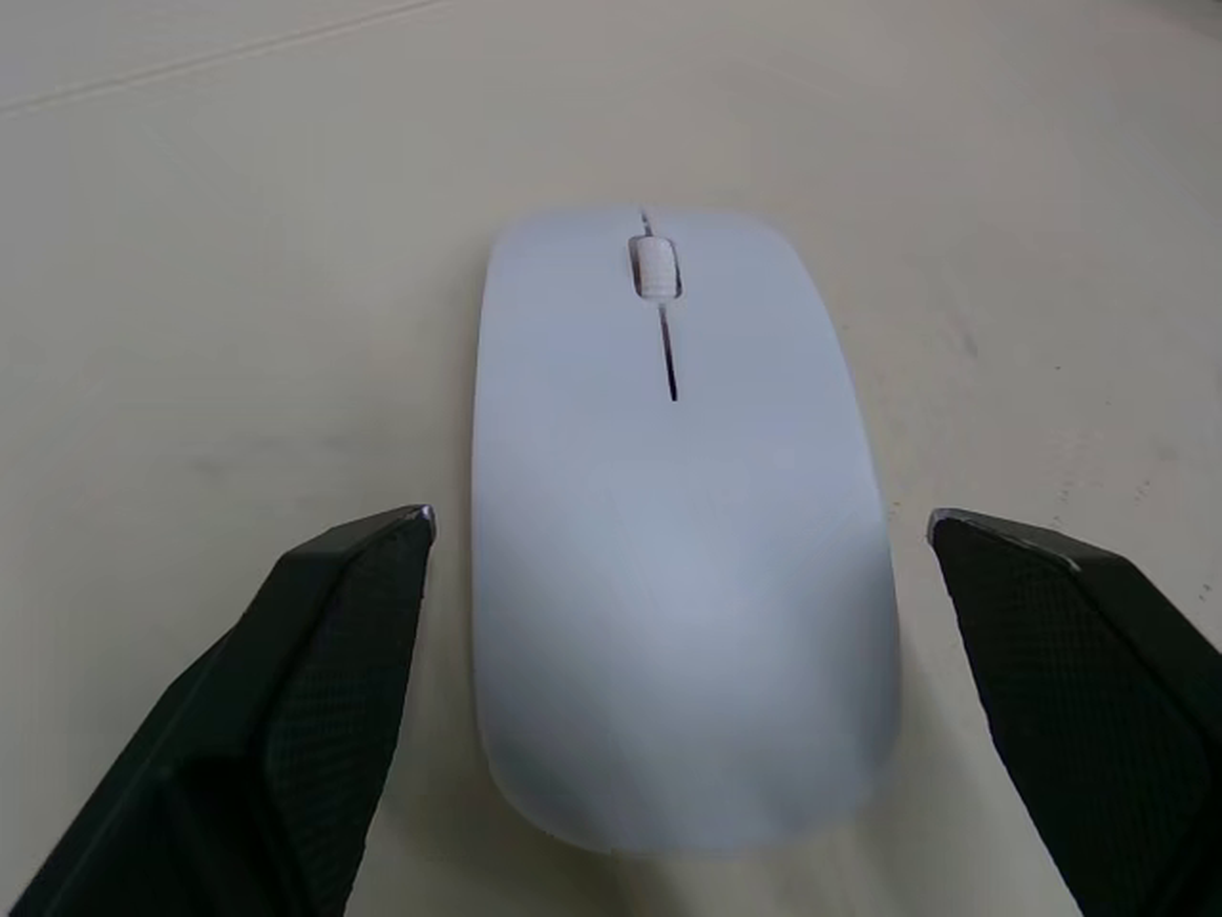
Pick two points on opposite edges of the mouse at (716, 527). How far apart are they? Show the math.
Real size: about 5.5 cm
Edges: (472, 534), (887, 523)
Apparent size = sqrt((887 - 472)^2 + (534 - 523)^2) = 415 px
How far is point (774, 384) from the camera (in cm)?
11.2
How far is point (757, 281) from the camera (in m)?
0.13
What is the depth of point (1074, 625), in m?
0.07
